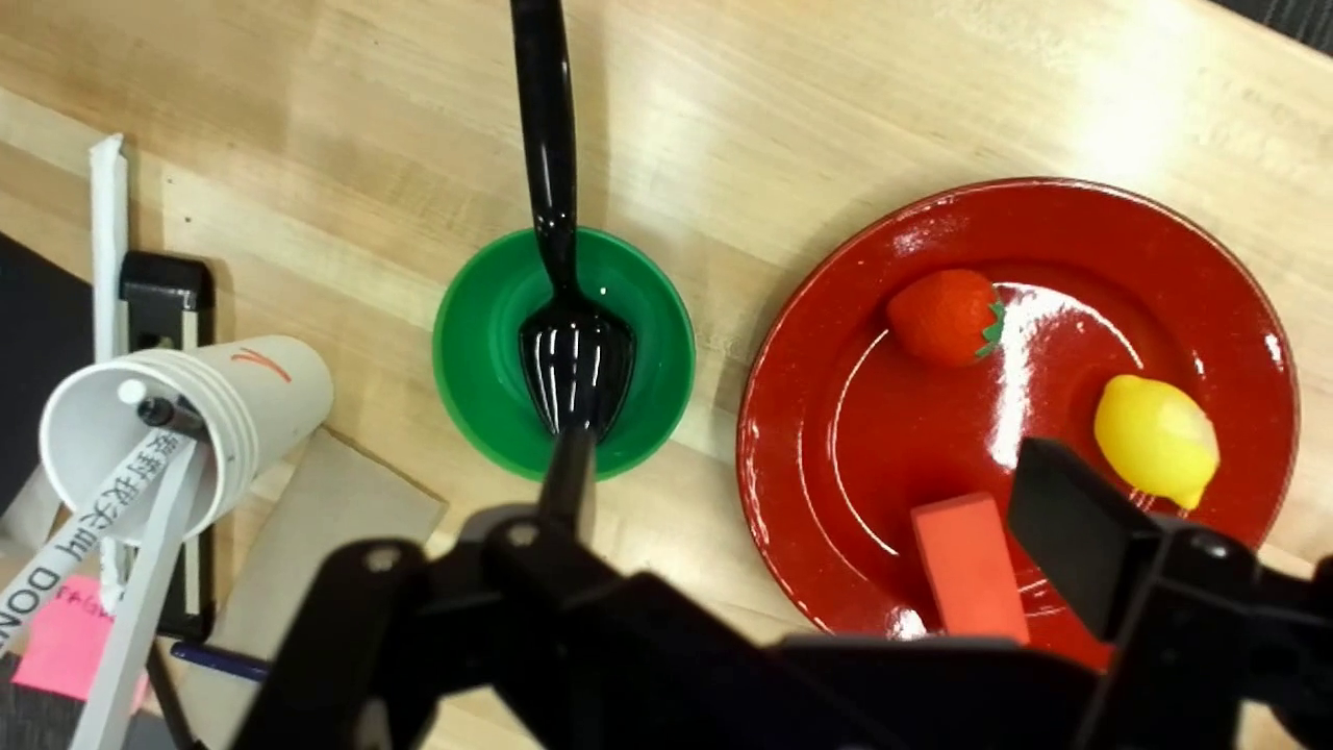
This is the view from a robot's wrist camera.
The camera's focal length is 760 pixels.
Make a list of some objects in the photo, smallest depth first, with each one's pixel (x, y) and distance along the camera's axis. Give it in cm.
black marker: [160, 413]; 30.7 cm
red toy strawberry: [949, 318]; 34.1 cm
white paper cup: [257, 398]; 34.8 cm
yellow toy lemon: [1151, 432]; 35.1 cm
black spoon: [577, 355]; 35.6 cm
red rectangular block: [962, 543]; 35.8 cm
green bowl: [480, 381]; 37.0 cm
red plate: [841, 433]; 38.9 cm
blue pen: [246, 667]; 45.3 cm
pink sticky note: [68, 636]; 46.2 cm

